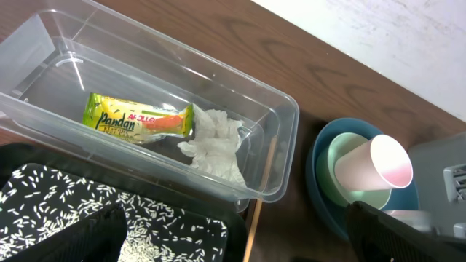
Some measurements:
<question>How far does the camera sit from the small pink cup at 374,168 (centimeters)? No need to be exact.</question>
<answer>32 centimeters.</answer>
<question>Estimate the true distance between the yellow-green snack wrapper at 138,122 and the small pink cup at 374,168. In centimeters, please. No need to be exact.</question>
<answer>32 centimeters.</answer>
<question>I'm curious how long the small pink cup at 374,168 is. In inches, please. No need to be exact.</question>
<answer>4 inches.</answer>
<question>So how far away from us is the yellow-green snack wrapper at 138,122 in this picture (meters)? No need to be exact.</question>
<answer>0.30 meters.</answer>
